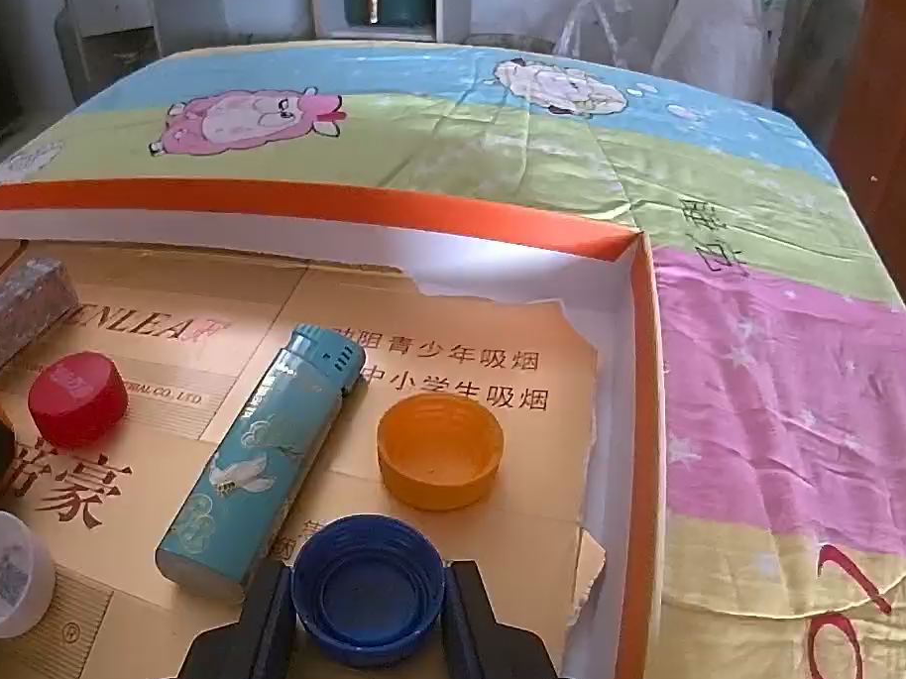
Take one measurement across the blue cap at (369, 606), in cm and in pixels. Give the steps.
Real span ≈ 3.1 cm
Opposite edges: (369, 514), (369, 667)
Apparent span = 667 - 514 = 153 px
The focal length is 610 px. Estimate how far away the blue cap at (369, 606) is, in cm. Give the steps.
Distance from the camera = focal length · real span / apparent span = 610 · 3.1 / 153 = 12.4 cm
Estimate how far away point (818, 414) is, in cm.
16.4
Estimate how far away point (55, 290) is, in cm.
20.1
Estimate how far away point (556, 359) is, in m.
0.174
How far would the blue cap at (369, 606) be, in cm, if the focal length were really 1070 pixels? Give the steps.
Distance from the camera = focal length · real span / apparent span = 1070 · 3.1 / 153 = 21.7 cm
